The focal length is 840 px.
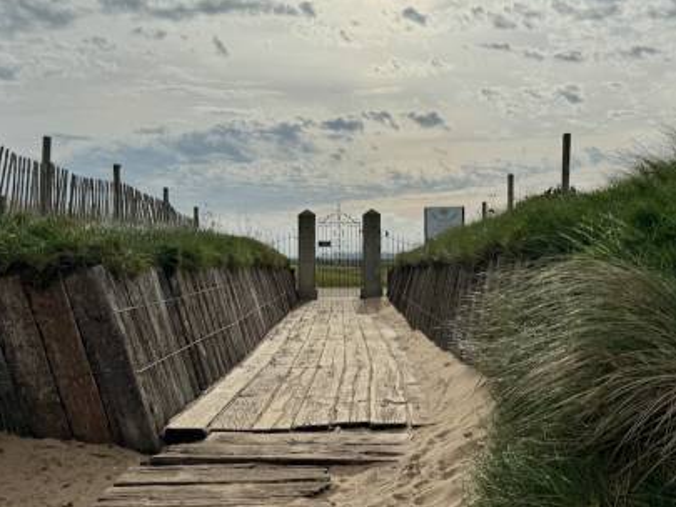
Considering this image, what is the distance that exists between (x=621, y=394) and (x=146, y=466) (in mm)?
3322

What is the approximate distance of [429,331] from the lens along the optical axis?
10.8 metres

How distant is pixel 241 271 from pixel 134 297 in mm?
5092

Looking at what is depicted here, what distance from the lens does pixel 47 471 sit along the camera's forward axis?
213 inches

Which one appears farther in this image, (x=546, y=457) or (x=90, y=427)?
(x=90, y=427)

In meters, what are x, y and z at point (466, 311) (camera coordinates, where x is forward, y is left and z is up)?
(7.64, -1.17, -0.53)

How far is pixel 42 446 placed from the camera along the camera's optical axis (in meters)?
5.66

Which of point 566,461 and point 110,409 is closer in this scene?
point 566,461

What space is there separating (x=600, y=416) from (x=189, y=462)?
3.08m

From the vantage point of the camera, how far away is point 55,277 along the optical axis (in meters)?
5.81

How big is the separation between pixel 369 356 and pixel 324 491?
463cm

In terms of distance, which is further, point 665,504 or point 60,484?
point 60,484

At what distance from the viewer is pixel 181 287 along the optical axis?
306 inches

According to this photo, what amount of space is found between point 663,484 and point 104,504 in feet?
10.2

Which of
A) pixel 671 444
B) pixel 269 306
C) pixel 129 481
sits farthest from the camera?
pixel 269 306

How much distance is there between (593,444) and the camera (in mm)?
3235

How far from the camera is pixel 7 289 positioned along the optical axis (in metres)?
5.78

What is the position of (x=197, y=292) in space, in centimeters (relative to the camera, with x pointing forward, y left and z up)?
(842, 137, -39)

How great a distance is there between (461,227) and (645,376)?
32.3ft

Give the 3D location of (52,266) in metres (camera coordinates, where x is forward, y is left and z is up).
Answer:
(5.82, 1.91, -0.08)

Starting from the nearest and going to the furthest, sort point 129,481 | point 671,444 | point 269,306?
point 671,444
point 129,481
point 269,306

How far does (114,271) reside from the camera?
20.2 ft

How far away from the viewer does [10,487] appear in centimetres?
518
